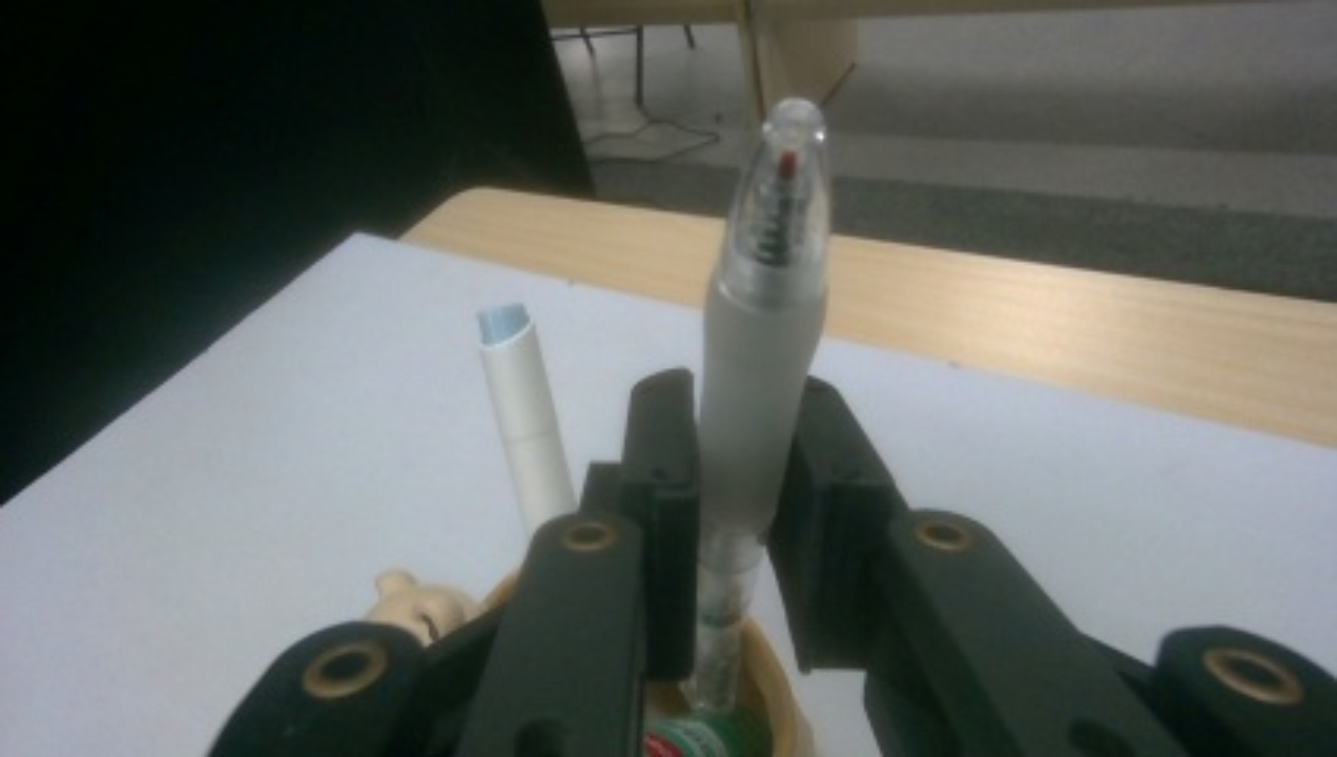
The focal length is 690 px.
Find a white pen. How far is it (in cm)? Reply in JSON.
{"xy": [525, 414], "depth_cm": 14.2}
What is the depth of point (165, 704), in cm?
24.3
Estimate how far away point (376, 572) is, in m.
0.264
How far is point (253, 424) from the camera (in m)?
0.347
